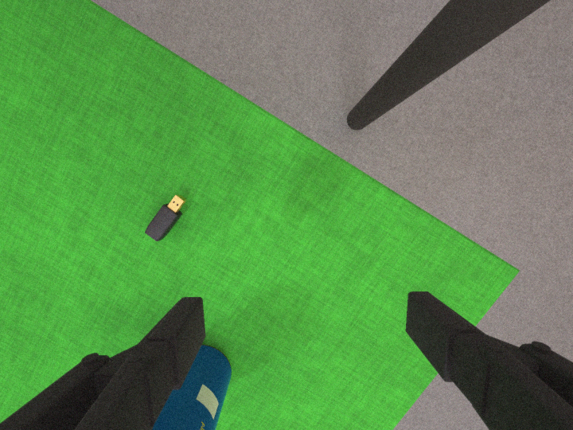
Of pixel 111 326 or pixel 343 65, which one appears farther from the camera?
pixel 343 65

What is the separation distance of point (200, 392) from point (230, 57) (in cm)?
114.0

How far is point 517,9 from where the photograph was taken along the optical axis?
29.1 centimetres

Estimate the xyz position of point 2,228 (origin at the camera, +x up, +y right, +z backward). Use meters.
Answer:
(-0.011, -0.243, -0.208)

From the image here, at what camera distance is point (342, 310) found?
21.4 cm

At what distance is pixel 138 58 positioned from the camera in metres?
0.185

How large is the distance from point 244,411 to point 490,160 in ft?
4.238

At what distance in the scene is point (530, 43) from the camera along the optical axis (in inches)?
38.11

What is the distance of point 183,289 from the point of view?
0.700 ft

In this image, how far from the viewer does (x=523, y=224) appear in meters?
1.078

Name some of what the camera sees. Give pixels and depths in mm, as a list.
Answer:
- plug (165,218): 193 mm

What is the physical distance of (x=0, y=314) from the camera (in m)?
0.220

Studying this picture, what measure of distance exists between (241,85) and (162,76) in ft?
3.063

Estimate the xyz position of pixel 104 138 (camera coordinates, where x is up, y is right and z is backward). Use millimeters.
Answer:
(61, -146, -195)

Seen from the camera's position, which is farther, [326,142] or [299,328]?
[326,142]

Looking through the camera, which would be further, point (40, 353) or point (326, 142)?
point (326, 142)

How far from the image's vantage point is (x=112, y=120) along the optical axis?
193 mm

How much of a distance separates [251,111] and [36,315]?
0.870ft
